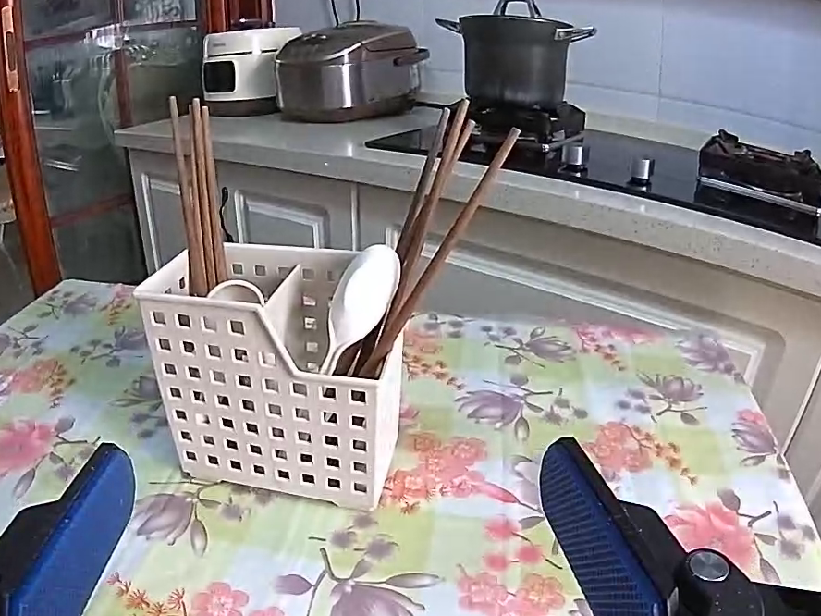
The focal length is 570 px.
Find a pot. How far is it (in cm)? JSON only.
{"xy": [512, 54], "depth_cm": 85.8}
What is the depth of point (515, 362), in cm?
50.3
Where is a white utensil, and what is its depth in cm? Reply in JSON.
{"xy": [369, 284], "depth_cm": 32.1}
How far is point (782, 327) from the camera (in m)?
0.530
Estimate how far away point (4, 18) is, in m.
1.100
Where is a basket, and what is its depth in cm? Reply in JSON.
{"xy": [251, 413], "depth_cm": 33.4}
